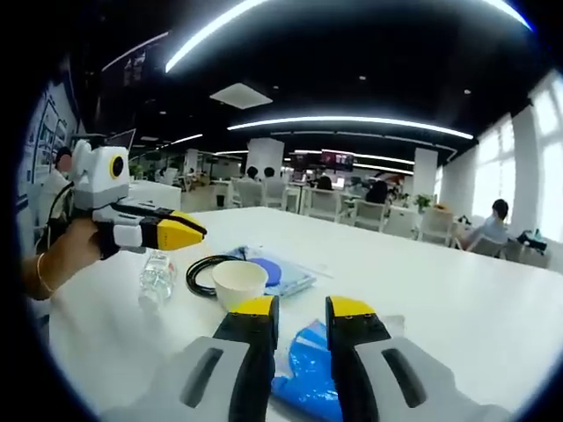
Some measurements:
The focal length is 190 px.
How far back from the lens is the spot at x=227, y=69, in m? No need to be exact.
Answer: 2.30m
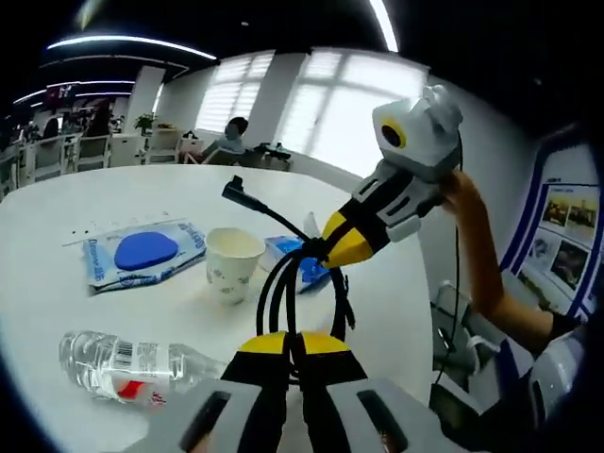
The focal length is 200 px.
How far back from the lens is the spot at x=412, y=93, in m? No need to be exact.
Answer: 1.57m
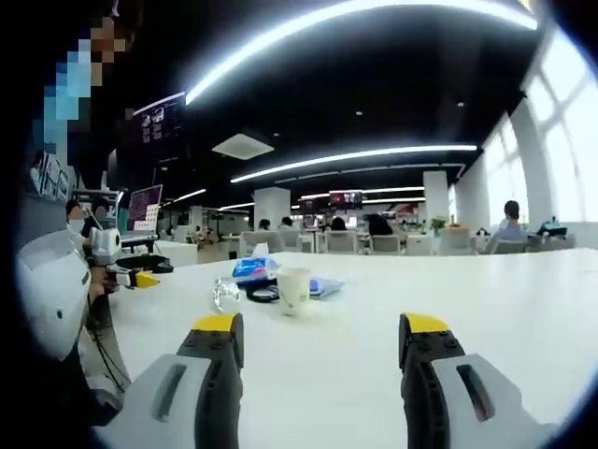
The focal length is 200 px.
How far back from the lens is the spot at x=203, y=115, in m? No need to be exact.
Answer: 2.51m
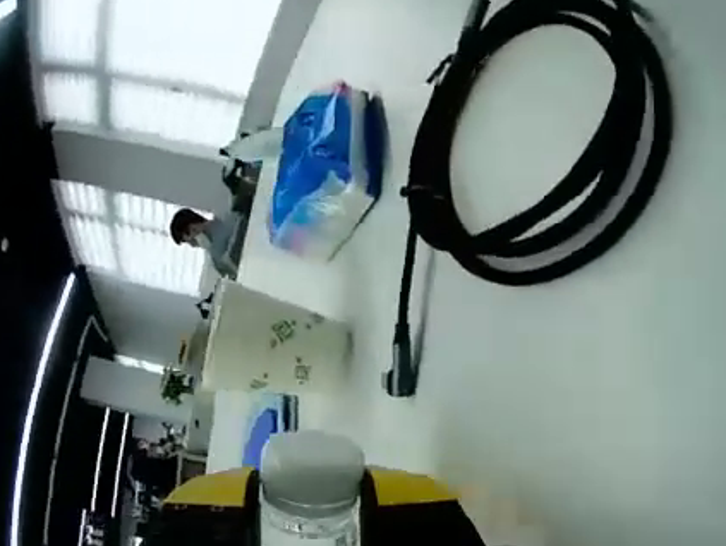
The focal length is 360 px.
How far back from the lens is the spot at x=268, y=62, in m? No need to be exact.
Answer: 2.01m
